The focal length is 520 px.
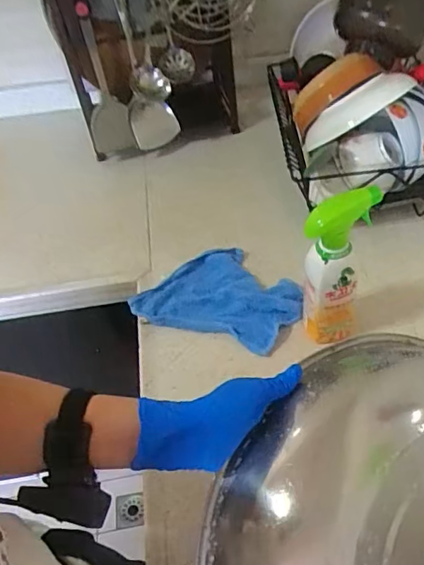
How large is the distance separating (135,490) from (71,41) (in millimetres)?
1057

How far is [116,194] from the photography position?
1.096 metres

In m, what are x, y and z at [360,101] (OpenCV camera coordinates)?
(0.223, -0.268, 0.797)

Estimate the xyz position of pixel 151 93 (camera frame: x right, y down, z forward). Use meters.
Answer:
(-0.106, -0.338, 1.007)

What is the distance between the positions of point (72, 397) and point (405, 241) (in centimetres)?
63.6

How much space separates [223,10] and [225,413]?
74.0cm

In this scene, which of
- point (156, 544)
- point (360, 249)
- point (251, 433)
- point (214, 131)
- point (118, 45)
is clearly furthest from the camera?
point (214, 131)

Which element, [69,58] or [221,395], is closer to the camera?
[221,395]

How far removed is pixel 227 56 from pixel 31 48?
43.0 cm

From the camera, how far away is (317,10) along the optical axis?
2.985ft

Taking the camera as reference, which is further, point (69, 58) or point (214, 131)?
point (214, 131)

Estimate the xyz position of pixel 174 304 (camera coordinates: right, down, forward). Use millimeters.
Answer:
(-57, 36, 809)

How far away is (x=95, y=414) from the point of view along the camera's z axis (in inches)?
16.91

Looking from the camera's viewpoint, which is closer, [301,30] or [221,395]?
[221,395]

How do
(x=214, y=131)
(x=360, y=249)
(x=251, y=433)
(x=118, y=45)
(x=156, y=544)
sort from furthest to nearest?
1. (x=214, y=131)
2. (x=118, y=45)
3. (x=360, y=249)
4. (x=156, y=544)
5. (x=251, y=433)

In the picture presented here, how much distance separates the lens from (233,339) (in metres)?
0.759

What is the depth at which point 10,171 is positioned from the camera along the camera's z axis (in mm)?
1180

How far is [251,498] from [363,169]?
536 mm

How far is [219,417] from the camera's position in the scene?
1.454 ft

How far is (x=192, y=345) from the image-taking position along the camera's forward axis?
76.4cm

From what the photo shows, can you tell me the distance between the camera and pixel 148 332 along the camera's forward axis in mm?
787

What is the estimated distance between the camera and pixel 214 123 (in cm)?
108.9

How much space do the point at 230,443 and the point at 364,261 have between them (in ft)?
1.600
